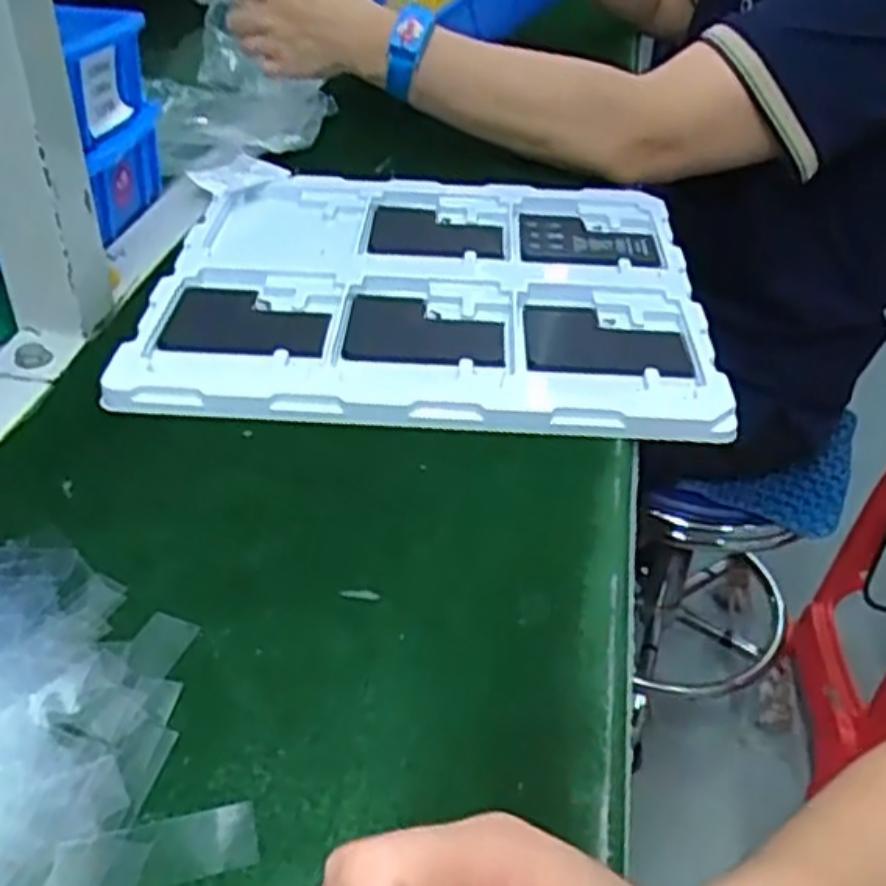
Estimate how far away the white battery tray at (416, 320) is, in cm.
56.4
